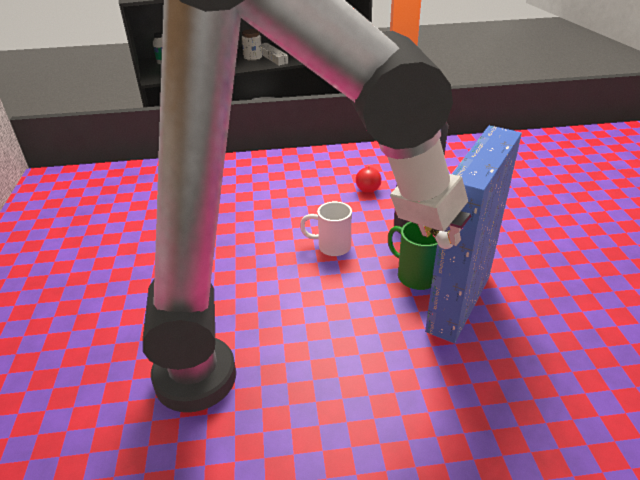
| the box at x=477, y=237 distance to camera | 30.4 inches |
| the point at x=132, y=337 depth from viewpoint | 36.2 inches |
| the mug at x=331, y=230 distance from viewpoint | 41.0 inches |
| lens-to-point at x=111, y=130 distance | 55.5 inches |
